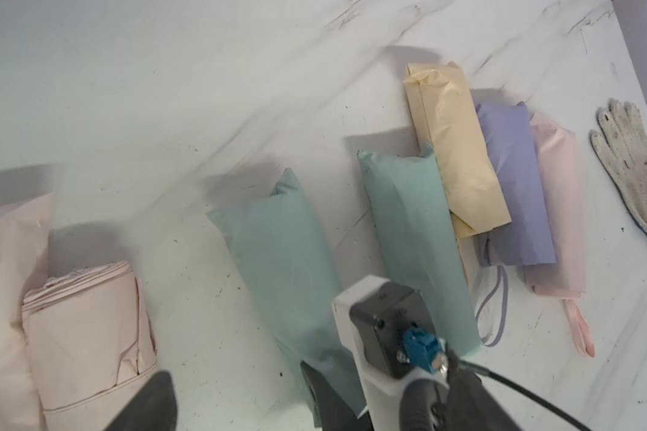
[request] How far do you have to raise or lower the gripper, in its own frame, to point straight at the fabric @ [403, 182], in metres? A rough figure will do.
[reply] down: 0.09
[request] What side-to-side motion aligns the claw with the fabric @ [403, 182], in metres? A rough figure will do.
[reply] right: 0.07
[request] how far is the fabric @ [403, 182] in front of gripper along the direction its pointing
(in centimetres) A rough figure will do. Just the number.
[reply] 25
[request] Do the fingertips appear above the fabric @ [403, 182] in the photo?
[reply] no
